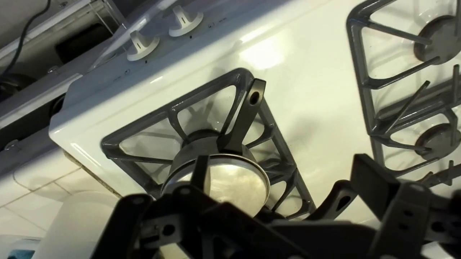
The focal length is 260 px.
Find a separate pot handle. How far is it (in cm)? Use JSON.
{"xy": [331, 205], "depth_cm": 36.1}
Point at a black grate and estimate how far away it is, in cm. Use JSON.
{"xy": [173, 108], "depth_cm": 38.4}
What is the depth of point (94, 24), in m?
0.926
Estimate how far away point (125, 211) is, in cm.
10.0
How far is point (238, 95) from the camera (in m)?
0.379
